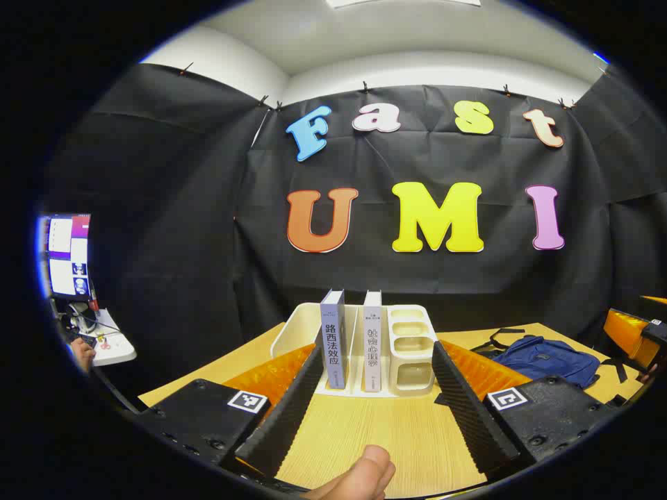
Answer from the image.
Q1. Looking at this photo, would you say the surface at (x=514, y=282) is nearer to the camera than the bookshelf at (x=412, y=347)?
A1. no

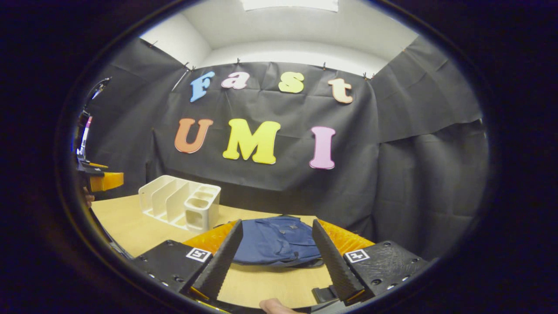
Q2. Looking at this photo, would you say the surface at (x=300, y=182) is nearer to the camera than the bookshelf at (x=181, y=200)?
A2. no

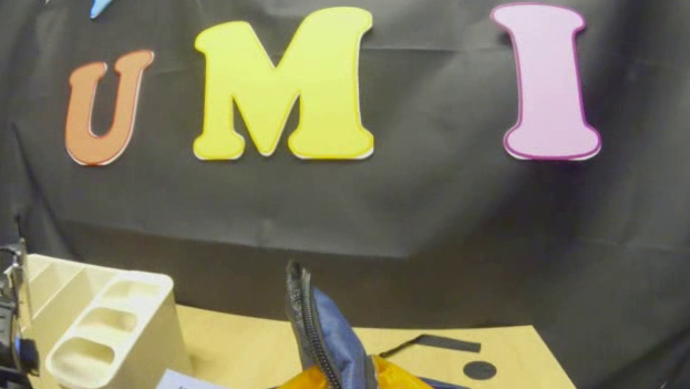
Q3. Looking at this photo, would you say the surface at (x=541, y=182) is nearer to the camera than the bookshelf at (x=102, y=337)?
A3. no

